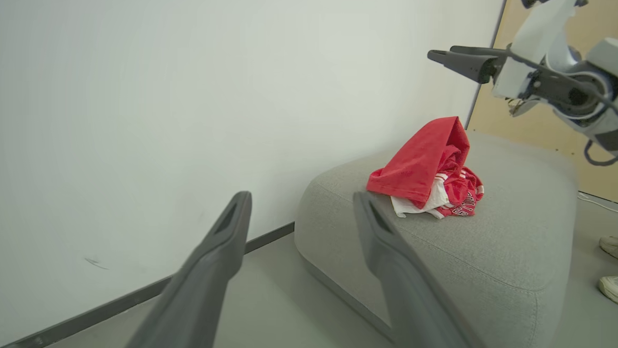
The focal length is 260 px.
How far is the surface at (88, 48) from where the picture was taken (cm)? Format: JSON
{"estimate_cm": 48}
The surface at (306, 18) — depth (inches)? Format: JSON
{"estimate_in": 30}
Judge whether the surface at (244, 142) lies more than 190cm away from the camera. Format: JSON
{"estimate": false}
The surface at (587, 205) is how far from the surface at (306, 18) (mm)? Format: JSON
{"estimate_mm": 1875}
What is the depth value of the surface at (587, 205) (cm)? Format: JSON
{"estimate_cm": 141}
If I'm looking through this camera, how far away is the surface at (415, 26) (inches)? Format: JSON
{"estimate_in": 43}
